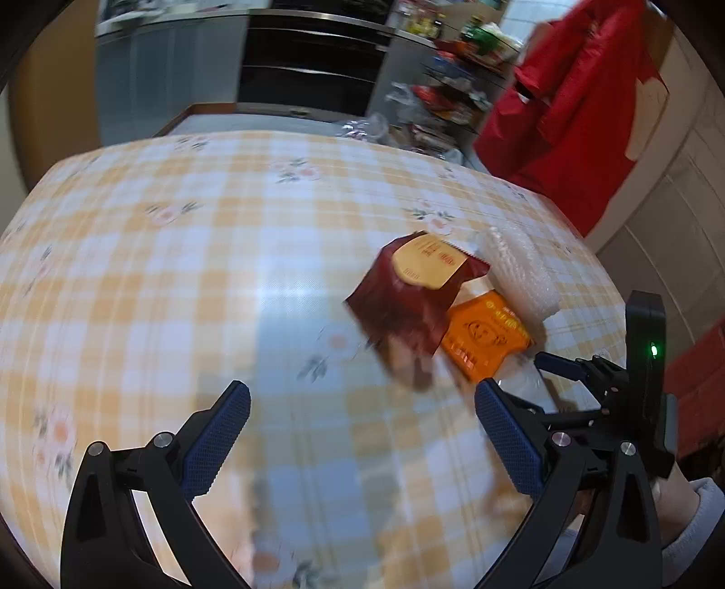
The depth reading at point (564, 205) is 57.4cm.
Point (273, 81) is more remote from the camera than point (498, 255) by 107.1cm.
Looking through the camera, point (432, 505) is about 15.0cm away.
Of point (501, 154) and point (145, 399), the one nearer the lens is point (145, 399).
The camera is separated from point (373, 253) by 26.9cm.
